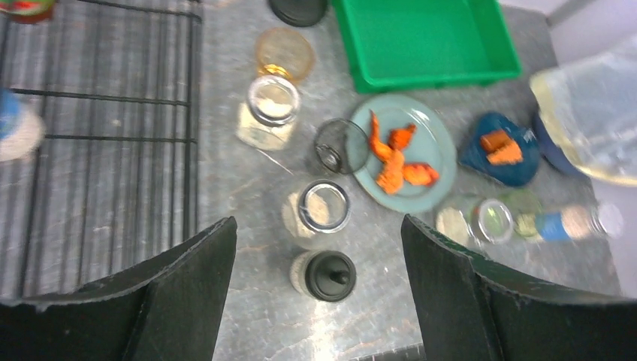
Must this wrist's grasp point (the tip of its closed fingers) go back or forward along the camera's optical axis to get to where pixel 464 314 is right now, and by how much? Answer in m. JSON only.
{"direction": "back", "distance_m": 0.063}

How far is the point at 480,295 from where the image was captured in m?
0.077

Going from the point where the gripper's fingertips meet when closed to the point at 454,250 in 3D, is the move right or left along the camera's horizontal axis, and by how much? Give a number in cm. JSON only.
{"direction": "right", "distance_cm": 4.2}

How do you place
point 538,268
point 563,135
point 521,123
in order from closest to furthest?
point 563,135 → point 538,268 → point 521,123

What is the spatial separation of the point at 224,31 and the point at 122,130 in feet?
0.760

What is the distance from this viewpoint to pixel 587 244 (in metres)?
0.691

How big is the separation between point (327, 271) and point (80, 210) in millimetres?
331

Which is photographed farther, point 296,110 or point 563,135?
point 563,135

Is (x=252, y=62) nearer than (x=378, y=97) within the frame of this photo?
Yes

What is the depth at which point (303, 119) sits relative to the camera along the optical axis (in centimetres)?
54.9

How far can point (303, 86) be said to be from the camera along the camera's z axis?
564mm

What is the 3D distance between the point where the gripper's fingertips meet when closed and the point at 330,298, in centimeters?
26.4

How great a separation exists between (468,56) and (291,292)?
612mm

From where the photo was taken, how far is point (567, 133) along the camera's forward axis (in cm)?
58.6

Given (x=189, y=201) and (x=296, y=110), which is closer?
(x=296, y=110)

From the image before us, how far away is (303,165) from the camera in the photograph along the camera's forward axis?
1.739ft

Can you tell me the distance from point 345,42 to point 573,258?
64.1cm

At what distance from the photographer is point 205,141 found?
49.0cm

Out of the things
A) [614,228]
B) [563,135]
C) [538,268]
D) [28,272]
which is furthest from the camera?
[538,268]

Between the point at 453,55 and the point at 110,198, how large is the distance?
27.13 inches

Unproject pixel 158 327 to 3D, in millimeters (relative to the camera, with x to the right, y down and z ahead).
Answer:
(-39, 34, 75)

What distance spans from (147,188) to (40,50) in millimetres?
241

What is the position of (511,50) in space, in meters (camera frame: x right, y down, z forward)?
(0.390, -0.270, 0.663)

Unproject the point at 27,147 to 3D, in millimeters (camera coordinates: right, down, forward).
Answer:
(-271, -30, 293)

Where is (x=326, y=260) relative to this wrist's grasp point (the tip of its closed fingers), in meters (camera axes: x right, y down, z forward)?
(0.006, 0.077, 0.241)

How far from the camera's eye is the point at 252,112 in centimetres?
42.2

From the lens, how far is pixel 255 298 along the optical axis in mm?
462
